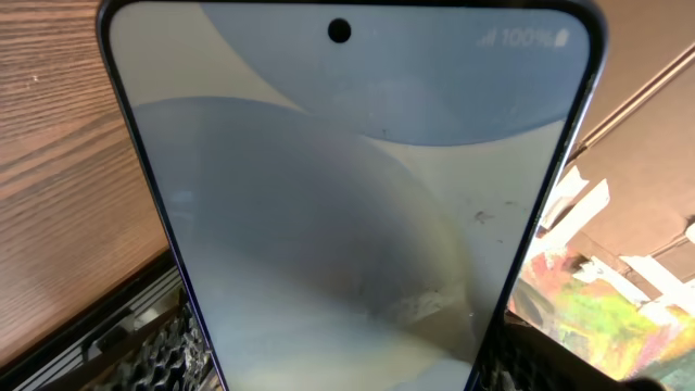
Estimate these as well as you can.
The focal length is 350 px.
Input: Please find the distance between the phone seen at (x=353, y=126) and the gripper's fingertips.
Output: 5.7 cm
